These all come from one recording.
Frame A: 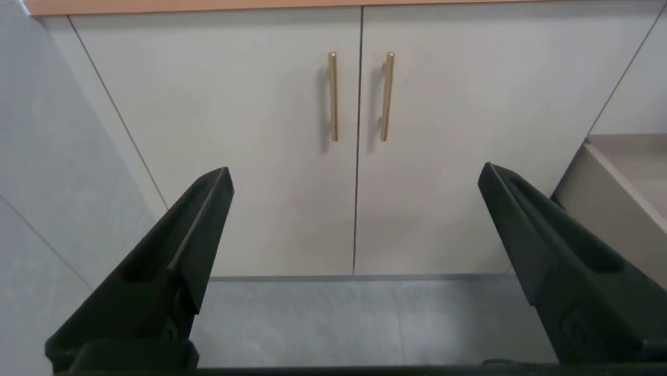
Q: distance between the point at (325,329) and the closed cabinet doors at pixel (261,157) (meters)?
0.528
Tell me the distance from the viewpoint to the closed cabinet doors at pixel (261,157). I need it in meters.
0.596
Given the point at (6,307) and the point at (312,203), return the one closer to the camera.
point at (6,307)
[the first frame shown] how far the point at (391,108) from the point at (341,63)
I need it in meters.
0.109
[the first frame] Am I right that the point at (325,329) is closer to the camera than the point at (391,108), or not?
no
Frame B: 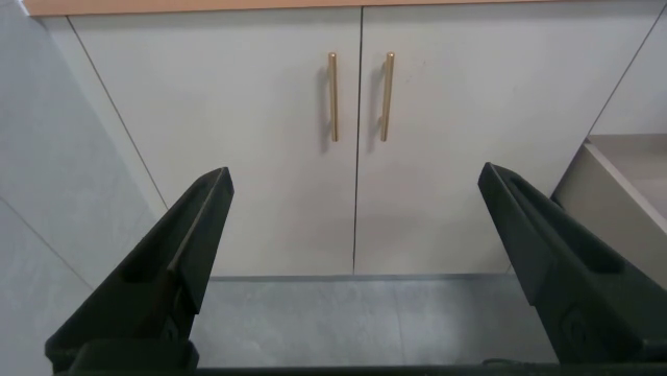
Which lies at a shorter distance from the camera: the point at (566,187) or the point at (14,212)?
point at (14,212)
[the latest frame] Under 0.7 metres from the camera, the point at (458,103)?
yes
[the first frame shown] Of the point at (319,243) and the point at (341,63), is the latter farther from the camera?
no
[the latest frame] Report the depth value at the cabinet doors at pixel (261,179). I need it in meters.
0.631
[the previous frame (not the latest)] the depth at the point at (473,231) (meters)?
0.762
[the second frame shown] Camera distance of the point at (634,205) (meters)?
0.514
